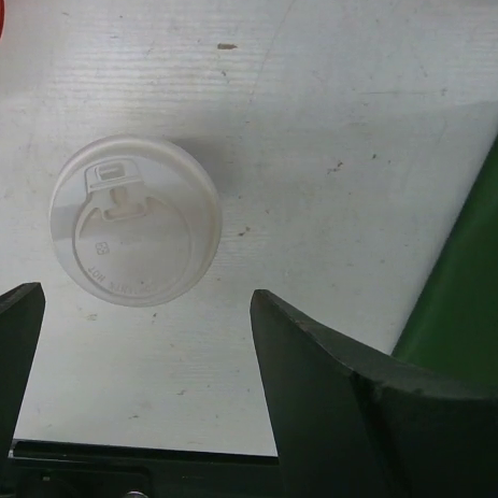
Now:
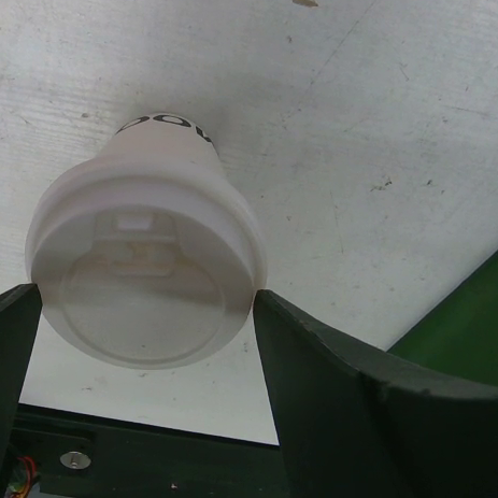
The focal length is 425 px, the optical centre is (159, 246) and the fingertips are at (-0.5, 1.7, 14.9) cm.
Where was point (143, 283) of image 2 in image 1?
[130, 225]
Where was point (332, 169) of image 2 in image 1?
[290, 162]
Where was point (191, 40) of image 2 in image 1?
[155, 90]
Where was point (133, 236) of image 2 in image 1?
[113, 182]
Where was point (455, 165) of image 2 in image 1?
[390, 137]
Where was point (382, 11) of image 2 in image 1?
[284, 39]
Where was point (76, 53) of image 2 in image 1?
[77, 118]
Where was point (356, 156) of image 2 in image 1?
[305, 148]
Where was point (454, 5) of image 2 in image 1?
[335, 22]
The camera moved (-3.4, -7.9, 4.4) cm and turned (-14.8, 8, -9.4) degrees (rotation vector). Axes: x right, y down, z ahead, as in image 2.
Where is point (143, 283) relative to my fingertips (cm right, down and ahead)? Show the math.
Same point in image 1: (130, 225)
Lens distortion: small
Without the rotation = (130, 225) rotated by (14.8, -8, 9.4) degrees = (80, 100)
Parallax in y = 100 - 283 = -183 px
Pixels from centre = 100 - 246 = -146 px
Depth = (focal length * move down - pixels from centre * move ahead) / parallax = (425 * (-7.9) - (-146) * 4.4) / (-183) = (-3357.5 - (-642.4)) / (-183) = -2715.1 / (-183) = 14.8 cm
Right of the camera = (x - centre x) * depth / focal length = (143 - 159) * 14.8 / 425 = -0.6 cm
Down from the camera = (y - centre y) * depth / focal length = (283 - 246) * 14.8 / 425 = 1.3 cm
From the fingertips = (right, down, depth) - fingertips = (-0.6, 1.3, 14.8) - (-0.5, 1.7, 14.9) = (-0.1, -0.4, -0.1) cm
Between the fingers? yes
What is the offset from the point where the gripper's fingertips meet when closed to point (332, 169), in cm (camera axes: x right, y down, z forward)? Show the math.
Same point in image 1: (290, 162)
Lens distortion: small
Without the rotation = (290, 162) rotated by (14.8, -8, 9.4) degrees = (257, 65)
Parallax in y = 65 - 169 = -104 px
Pixels from centre = 65 - 246 = -181 px
Depth = (focal length * move down - pixels from centre * move ahead) / parallax = (425 * (-7.9) - (-181) * 4.4) / (-104) = (-3357.5 - (-796.4)) / (-104) = -2561.1 / (-104) = 24.6 cm
Right of the camera = (x - centre x) * depth / focal length = (332 - 159) * 24.6 / 425 = 10.0 cm
Down from the camera = (y - centre y) * depth / focal length = (169 - 246) * 24.6 / 425 = -4.5 cm
From the fingertips = (right, down, depth) - fingertips = (10.0, -4.5, 24.6) - (-0.5, 1.7, 14.9) = (10.5, -6.2, 9.7) cm
Between the fingers? no
